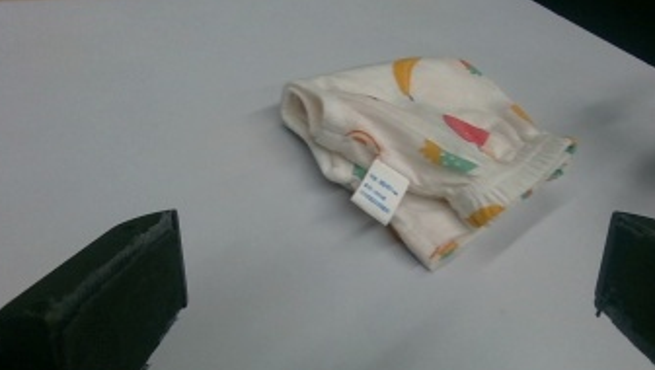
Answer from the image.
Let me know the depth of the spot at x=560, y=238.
The camera is 22.7 centimeters from the spot at x=560, y=238.

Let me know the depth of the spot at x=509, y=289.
The camera is 19.3 centimeters from the spot at x=509, y=289.

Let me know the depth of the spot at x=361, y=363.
The camera is 15.7 centimeters from the spot at x=361, y=363.

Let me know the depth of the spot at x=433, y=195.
The camera is 21.2 centimeters from the spot at x=433, y=195.

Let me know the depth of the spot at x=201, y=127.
The camera is 23.6 centimeters from the spot at x=201, y=127.

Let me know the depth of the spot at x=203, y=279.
The camera is 17.2 centimeters from the spot at x=203, y=279.

